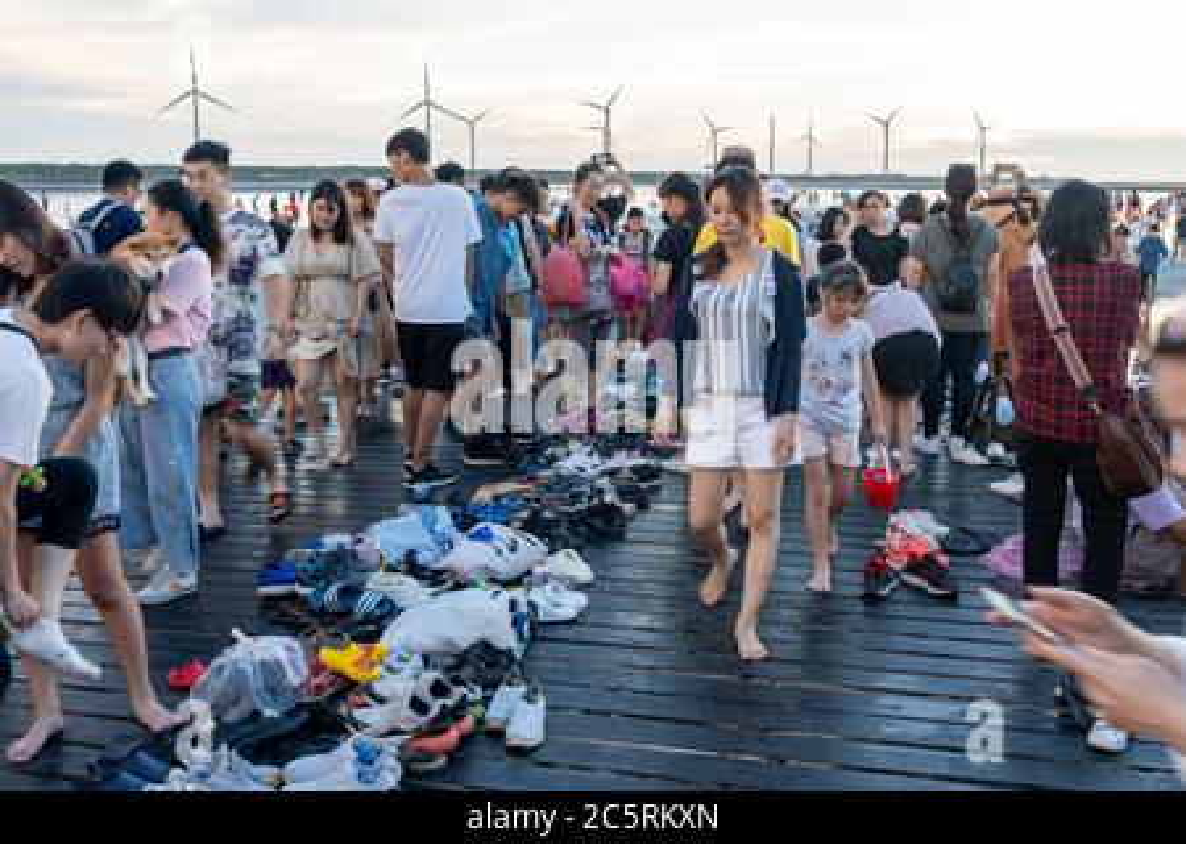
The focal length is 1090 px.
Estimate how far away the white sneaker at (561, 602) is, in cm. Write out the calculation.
Edges: (528, 601), (589, 601)
True size across the view ≈ 26.8 cm
Size in the image = 589 - 528 = 61 px
Distance from the camera = focal length × true size / size in the image = 1090 × 26.8 / 61 = 478.9 cm
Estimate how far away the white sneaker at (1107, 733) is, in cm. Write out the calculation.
Edges: (1088, 729), (1126, 749)
True size across the view ≈ 14.0 cm
Size in the image = √((1126 - 1088)² + (749 - 729)²) = 43 px
Distance from the camera = focal length × true size / size in the image = 1090 × 14.0 / 43 = 354.9 cm
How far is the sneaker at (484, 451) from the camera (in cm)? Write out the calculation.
Edges: (462, 451), (505, 451)
True size across the view ≈ 29.9 cm
Size in the image = 505 - 462 = 43 px
Distance from the camera = focal length × true size / size in the image = 1090 × 29.9 / 43 = 757.9 cm
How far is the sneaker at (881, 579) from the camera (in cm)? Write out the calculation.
Edges: (880, 550), (880, 601)
True size across the view ≈ 23.4 cm
Size in the image = 601 - 550 = 51 px
Distance from the camera = focal length × true size / size in the image = 1090 × 23.4 / 51 = 500.1 cm
